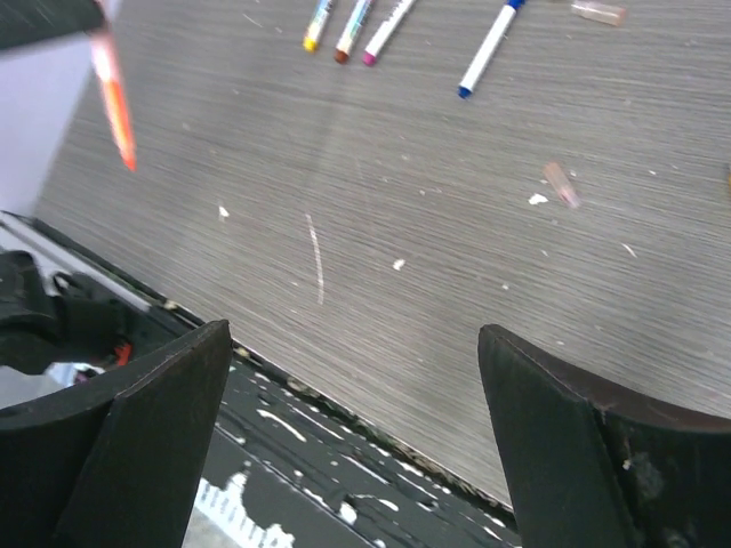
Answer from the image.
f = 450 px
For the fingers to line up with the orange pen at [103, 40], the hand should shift 12 cm to the left.
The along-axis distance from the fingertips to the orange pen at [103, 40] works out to 13 cm.
